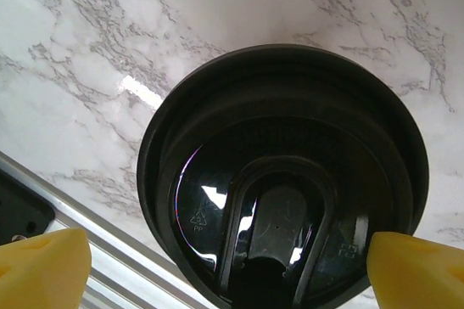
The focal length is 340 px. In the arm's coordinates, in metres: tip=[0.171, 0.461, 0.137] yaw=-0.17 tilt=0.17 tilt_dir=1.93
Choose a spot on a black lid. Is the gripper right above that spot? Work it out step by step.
Black lid: pixel (282, 182)
Going straight down, the gripper lands at: (230, 240)
Gap right in the image ≈ 0.014 m
Gap up in the image ≈ 0.020 m
Image right, in the arm's axes = (cos(yaw), sin(yaw)) = (cos(-0.17), sin(-0.17)) = (0.986, -0.169)
Image up, in the arm's axes = (-sin(yaw), cos(yaw)) = (0.169, 0.986)
Move = gap right × image right + gap up × image up = 0.014 × (0.986, -0.169) + 0.020 × (0.169, 0.986) = (0.017, 0.017) m
New position = tip + move = (0.171, 0.461) + (0.017, 0.017) = (0.188, 0.478) m
Length of the move = √(0.017² + 0.017²) = 0.024 m
Lined up (within 0.02 m)? 0.024 ≥ 0.02, so no
